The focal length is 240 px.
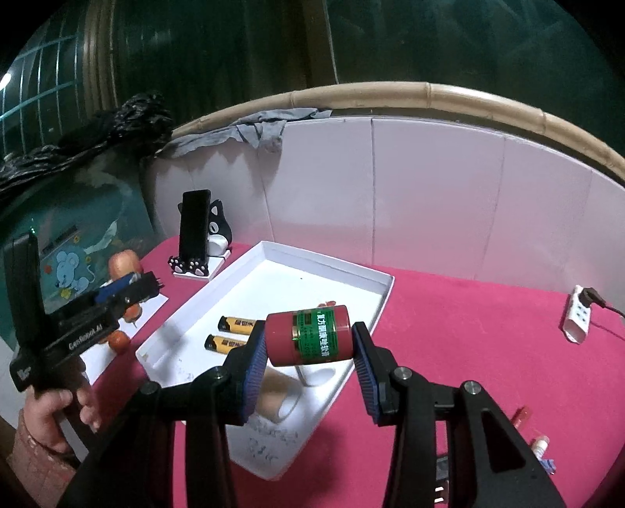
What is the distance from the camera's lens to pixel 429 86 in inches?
9.46

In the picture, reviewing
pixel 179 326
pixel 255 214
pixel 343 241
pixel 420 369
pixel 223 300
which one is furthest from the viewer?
pixel 255 214

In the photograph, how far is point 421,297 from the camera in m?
0.339

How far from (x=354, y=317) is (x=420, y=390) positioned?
10.61 inches

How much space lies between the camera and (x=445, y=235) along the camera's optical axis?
332 millimetres

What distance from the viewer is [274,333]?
10.4cm

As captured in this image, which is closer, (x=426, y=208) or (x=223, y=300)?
(x=426, y=208)

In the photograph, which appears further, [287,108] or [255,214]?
[255,214]

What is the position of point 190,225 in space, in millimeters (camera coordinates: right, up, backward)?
(-238, 76, -430)

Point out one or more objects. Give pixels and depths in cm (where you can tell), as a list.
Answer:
- dark red cylindrical jar (311, 338): 10.1 cm
- white power strip (578, 319)
- pink-covered table (469, 313): 29.5 cm
- tan cardboard roll (274, 399): 19.8 cm

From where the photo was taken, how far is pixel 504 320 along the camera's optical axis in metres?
0.267

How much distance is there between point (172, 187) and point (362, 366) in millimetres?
594

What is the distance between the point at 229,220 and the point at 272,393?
0.387 m

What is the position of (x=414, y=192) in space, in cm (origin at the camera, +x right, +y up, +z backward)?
(15.2, 10.4, -31.8)

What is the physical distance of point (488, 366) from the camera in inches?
8.68

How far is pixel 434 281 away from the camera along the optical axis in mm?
361

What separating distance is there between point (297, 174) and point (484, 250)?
1.089 ft

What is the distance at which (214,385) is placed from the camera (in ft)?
0.216
